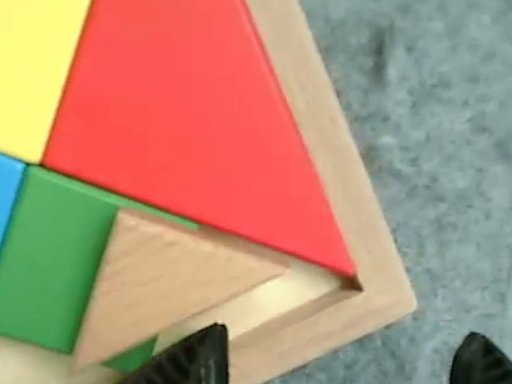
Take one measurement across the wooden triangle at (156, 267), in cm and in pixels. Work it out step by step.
Real size ≈ 2.4 cm
Endpoints: (129, 211), (181, 319)
Size in the image = √((181 - 129)² + (319 - 211)²) = 120 px
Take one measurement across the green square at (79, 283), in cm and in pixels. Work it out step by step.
Real size ≈ 3.5 cm
Endpoints: (56, 351), (112, 194)
Size in the image = √((112 - 56)² + (351 - 194)²) = 167 px
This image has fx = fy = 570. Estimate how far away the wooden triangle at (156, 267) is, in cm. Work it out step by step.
Depth = focal length · real size / size in the image = 570 · 2.4 / 120 = 11.4 cm
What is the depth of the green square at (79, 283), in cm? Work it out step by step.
Depth = focal length · real size / size in the image = 570 · 3.5 / 167 = 11.9 cm
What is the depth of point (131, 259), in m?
0.113
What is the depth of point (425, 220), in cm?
13.1
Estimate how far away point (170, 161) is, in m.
0.113
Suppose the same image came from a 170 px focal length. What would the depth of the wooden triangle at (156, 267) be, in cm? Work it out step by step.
Depth = focal length · real size / size in the image = 170 · 2.4 / 120 = 3.4 cm
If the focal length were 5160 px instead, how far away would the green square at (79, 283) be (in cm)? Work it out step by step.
Depth = focal length · real size / size in the image = 5160 · 3.5 / 167 = 108.1 cm
